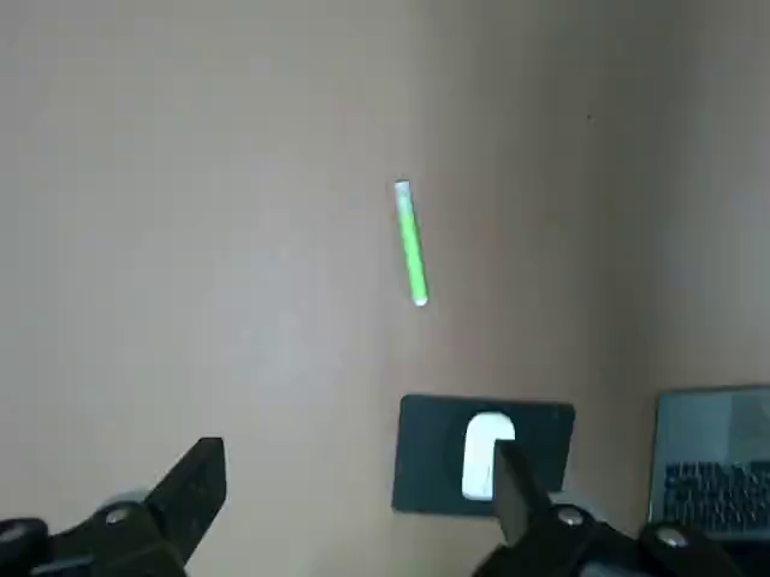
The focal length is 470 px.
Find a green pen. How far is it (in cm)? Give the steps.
Pixel: (413, 243)
Edge pixels: (401, 180), (420, 306)
Size in the image = sqrt((420 - 401)^2 + (306 - 180)^2) = 127 px
True size: about 13.6 cm
Depth = focal length * true size / size in the image = 470 * 13.6 / 127 = 50.3 cm
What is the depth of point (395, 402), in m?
0.548
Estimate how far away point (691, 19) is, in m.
0.454
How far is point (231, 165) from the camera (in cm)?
48.7
